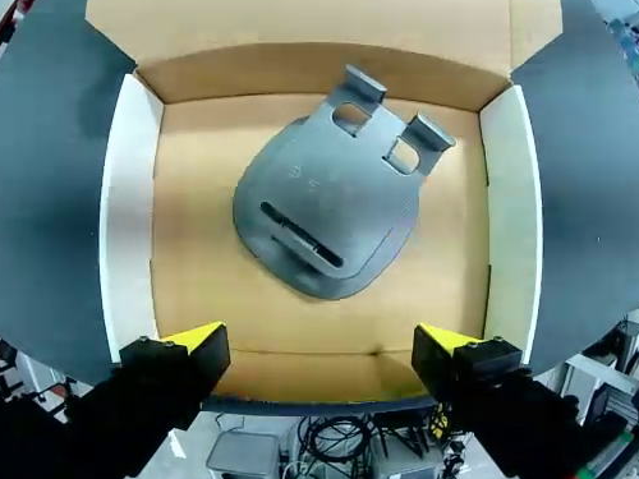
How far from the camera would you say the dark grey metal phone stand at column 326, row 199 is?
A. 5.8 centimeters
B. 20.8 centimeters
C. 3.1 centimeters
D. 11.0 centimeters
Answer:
D
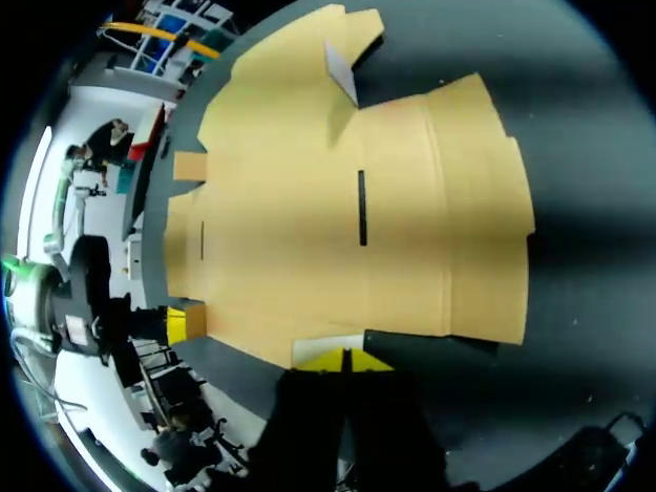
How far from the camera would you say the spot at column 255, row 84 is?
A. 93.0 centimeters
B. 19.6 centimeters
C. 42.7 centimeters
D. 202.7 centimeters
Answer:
B
